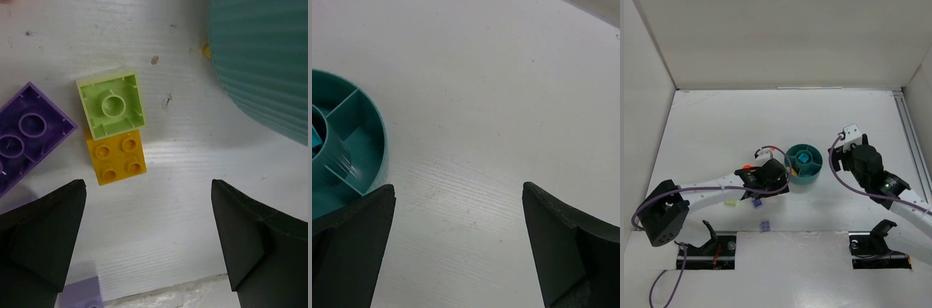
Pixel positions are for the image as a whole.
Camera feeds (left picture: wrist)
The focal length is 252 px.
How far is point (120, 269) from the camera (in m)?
0.216
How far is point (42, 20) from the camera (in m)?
0.129
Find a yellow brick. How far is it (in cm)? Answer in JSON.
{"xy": [115, 156], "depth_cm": 15.2}
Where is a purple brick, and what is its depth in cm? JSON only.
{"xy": [10, 143], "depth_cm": 13.0}
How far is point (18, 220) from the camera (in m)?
0.086
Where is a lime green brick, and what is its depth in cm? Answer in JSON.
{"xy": [111, 104], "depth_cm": 13.9}
